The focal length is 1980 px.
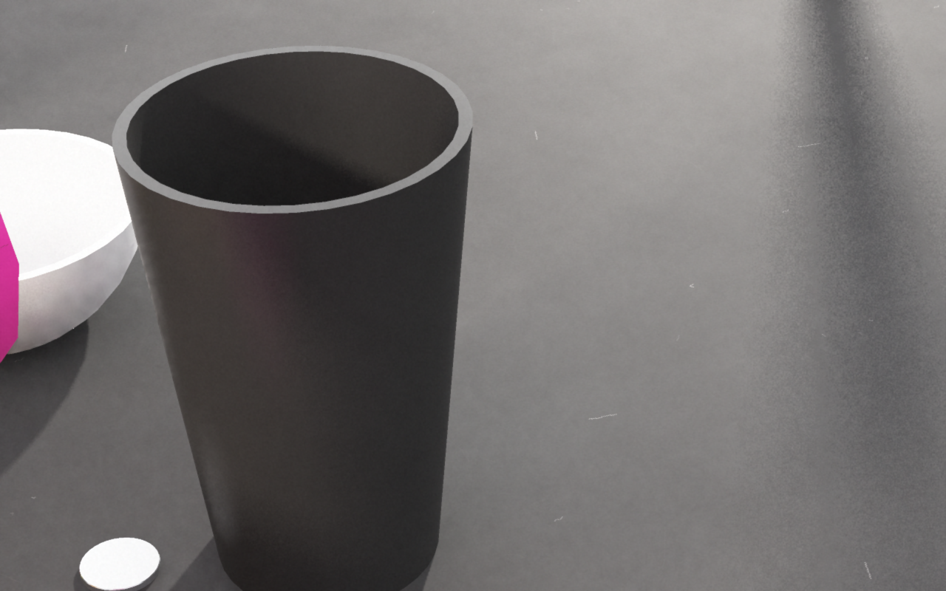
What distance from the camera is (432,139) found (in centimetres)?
44.1

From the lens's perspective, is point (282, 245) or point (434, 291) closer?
point (282, 245)

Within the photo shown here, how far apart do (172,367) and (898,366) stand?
0.21 metres

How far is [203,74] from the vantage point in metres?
0.44

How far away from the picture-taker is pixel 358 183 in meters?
0.46

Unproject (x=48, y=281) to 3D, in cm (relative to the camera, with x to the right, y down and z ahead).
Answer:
(-11.1, -0.4, 51.9)

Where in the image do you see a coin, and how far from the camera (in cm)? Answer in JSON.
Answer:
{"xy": [120, 565], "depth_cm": 47.1}

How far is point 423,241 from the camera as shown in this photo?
407 millimetres

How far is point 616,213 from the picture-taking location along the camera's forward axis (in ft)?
2.00

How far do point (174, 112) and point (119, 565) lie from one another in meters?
0.11

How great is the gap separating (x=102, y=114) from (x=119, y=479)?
0.21 metres

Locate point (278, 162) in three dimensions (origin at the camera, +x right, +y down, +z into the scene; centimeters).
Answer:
(-4.5, -3.1, 46.0)

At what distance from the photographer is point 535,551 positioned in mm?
474

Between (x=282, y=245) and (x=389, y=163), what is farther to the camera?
(x=389, y=163)

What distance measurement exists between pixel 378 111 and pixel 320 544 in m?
0.10

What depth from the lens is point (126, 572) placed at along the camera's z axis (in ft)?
1.54

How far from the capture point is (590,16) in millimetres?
731

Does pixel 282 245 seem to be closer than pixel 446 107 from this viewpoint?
Yes
